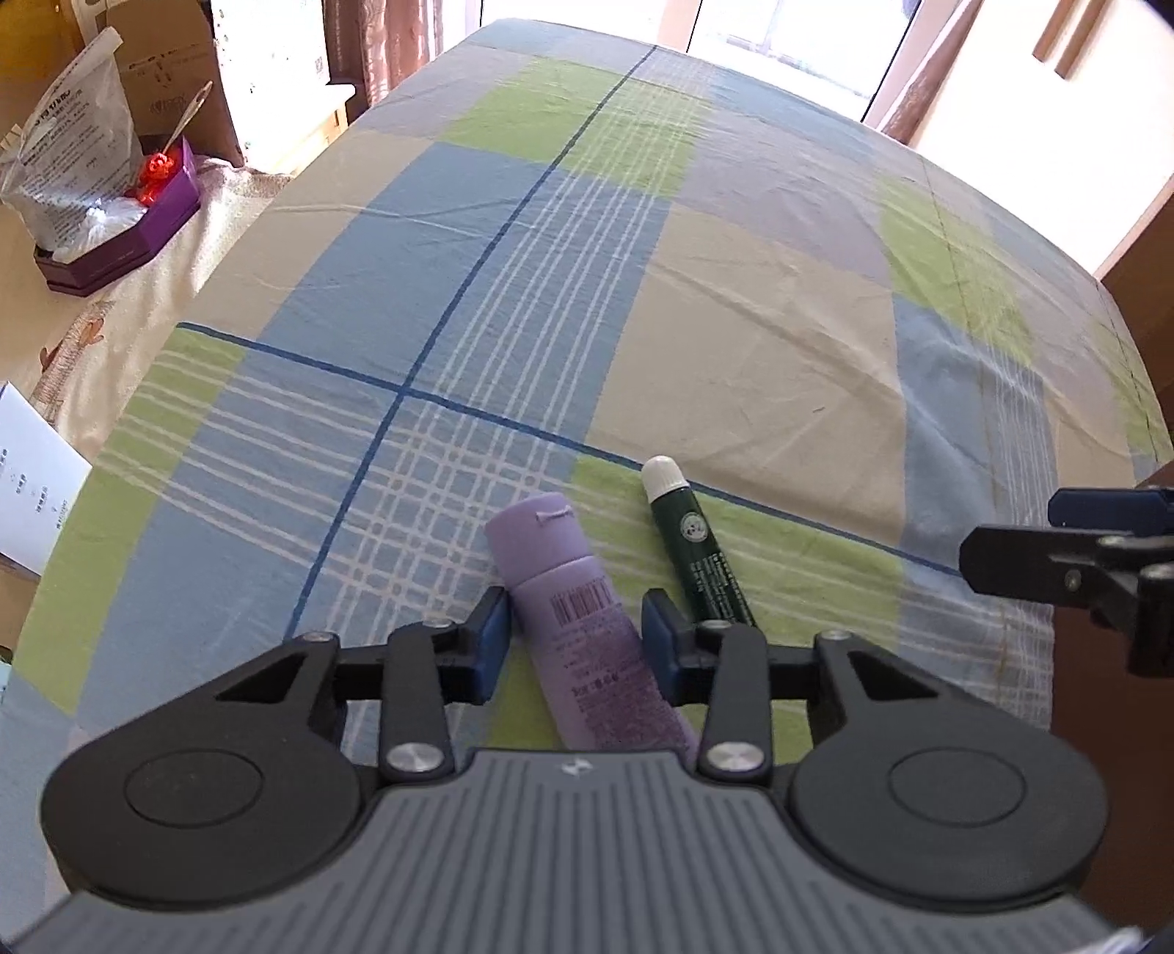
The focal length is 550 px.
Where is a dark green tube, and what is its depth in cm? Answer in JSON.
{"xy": [701, 547], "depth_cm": 18.2}
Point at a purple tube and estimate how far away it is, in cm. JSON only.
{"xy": [580, 624], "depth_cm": 14.3}
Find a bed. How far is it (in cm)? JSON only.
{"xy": [734, 294], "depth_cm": 25.6}
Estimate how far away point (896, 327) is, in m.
0.270
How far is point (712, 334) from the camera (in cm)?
24.1
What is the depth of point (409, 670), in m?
0.083
